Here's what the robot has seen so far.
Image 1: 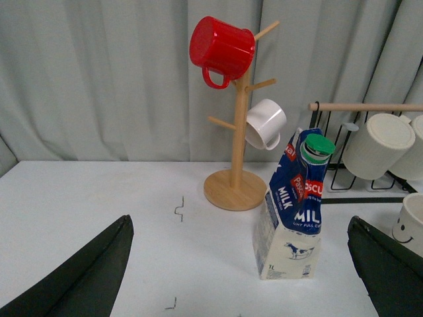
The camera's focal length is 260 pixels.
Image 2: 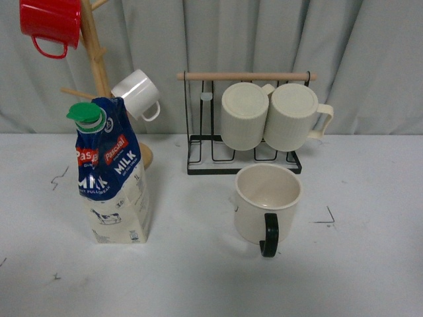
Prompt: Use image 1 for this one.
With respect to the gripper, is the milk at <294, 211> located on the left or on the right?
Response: right

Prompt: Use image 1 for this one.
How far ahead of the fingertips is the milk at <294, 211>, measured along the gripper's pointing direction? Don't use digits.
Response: fifteen centimetres

